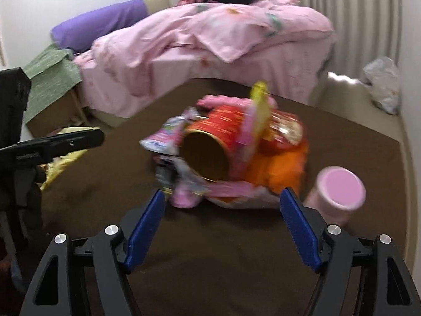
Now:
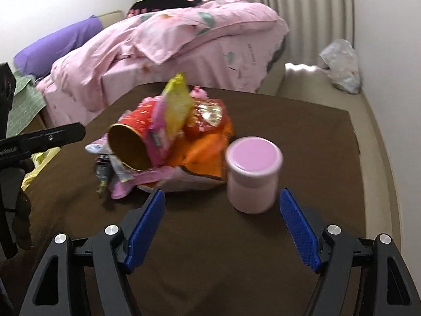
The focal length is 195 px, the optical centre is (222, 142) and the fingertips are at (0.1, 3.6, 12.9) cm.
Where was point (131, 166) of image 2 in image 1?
[202, 176]
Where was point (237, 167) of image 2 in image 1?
[328, 198]
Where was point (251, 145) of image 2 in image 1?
[340, 177]
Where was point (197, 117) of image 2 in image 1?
[275, 132]
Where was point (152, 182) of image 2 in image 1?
[227, 197]
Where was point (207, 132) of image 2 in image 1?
[285, 149]
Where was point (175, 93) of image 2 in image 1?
[261, 105]
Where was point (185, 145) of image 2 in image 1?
[262, 159]
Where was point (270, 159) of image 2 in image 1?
[356, 194]
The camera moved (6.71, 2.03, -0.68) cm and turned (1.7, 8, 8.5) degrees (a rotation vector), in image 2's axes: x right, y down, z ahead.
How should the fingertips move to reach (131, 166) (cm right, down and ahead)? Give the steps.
Same point in image 1: (202, 176)
Lens distortion: too large to triangulate
Depth by eye ≈ 22.5 cm
Right of the camera ≈ -11.4 cm
Down from the camera ≈ 3.1 cm
Offset = (right, down, depth) − fingertips = (-11.4, 3.1, 22.5) − (0.1, 3.6, 12.9) = (-11.5, -0.5, 9.6) cm
Between the fingers? no
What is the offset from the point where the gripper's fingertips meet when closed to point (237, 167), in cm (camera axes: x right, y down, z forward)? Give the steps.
Same point in image 1: (328, 198)
Lens distortion: too large to triangulate
Depth by eye ≈ 16.3 cm
Right of the camera = (x − centre x) × depth / focal length = (237 − 222) × 16.3 / 195 = 1.3 cm
Down from the camera = (y − centre y) × depth / focal length = (167 − 142) × 16.3 / 195 = 2.1 cm
Offset = (right, down, depth) − fingertips = (1.3, 2.1, 16.3) − (0.1, 3.6, 12.9) = (1.2, -1.5, 3.4) cm
Between the fingers? no
